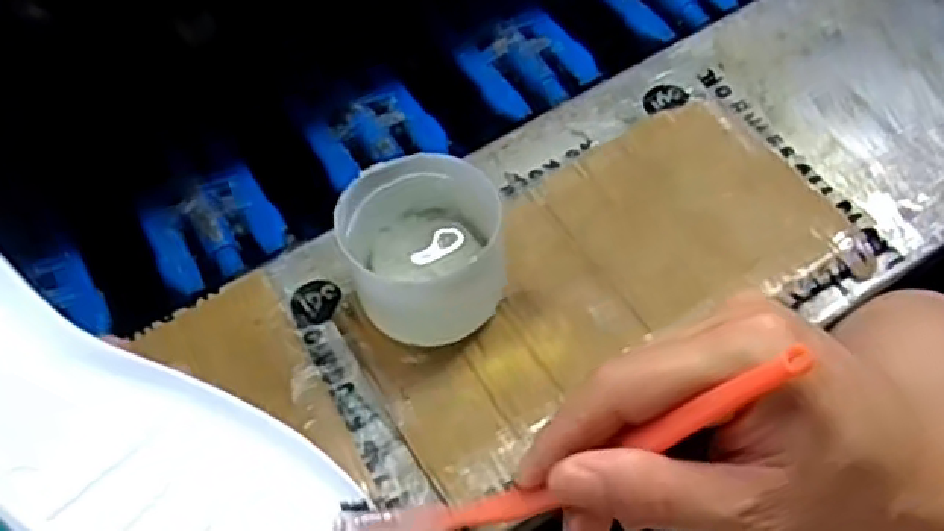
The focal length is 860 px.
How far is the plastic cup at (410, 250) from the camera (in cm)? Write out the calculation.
Edges: (419, 153), (419, 347)
Real span ≈ 11.7 cm
Apparent span = 347 − 153 = 194 px
Distance from the camera = focal length × real span ÷ apparent span = 860 × 11.7 ÷ 194 = 51.9 cm
